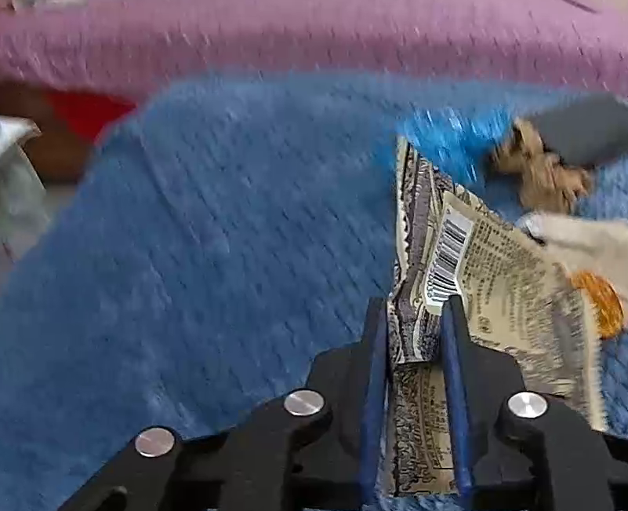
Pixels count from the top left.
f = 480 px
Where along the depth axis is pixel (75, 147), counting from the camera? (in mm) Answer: 1182 millimeters
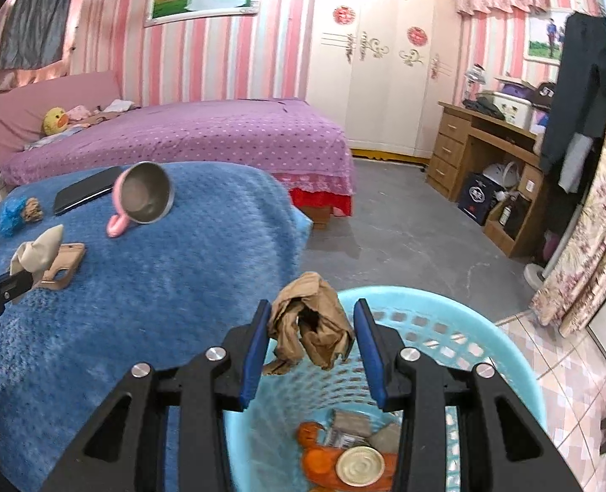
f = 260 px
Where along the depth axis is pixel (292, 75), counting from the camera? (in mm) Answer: 2381 millimeters
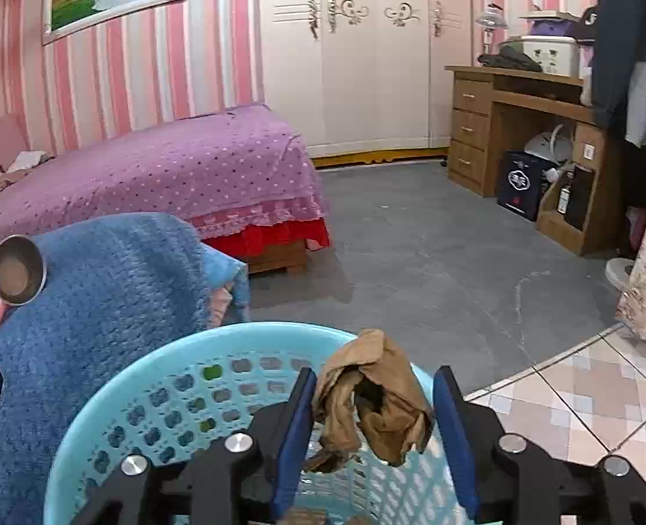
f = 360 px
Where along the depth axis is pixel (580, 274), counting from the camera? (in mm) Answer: 1109 millimeters
